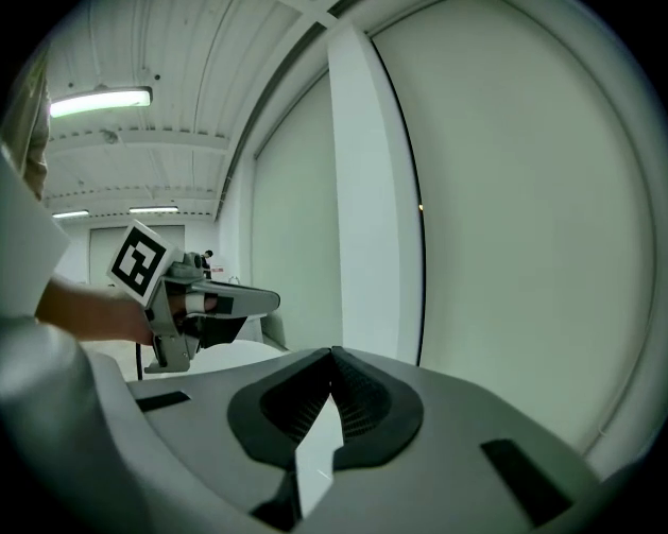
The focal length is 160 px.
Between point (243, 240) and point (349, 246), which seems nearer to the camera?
point (349, 246)

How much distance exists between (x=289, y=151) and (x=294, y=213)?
555 mm

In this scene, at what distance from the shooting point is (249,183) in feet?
5.466

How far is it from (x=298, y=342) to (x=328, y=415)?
60.2 cm

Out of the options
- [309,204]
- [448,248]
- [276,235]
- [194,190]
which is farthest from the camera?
[194,190]

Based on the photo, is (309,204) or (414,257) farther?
(309,204)

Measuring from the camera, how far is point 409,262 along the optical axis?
1.320 ft

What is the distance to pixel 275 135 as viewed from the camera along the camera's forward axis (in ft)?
4.159

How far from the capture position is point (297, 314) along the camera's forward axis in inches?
40.84

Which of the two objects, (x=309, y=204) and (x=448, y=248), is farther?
(x=309, y=204)

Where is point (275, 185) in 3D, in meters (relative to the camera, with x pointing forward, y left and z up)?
(1.228, 0.491, 0.691)

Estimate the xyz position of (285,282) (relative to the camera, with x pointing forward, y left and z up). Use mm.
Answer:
(1139, 356, -116)

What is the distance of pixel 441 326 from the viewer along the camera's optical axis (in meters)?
0.429

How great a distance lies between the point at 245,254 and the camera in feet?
5.579

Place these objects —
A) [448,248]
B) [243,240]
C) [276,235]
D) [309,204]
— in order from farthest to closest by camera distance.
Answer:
[243,240]
[276,235]
[309,204]
[448,248]

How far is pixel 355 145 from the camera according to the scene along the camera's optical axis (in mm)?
437

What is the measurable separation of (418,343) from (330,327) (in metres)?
0.448

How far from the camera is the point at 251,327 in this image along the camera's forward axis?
1.080 metres

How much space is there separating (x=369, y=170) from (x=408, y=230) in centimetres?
20.3

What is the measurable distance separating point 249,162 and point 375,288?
2151mm

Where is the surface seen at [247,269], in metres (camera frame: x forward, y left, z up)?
(1.717, 0.987, -0.024)

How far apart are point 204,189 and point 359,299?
3.822 metres

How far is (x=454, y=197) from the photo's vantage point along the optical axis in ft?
1.258
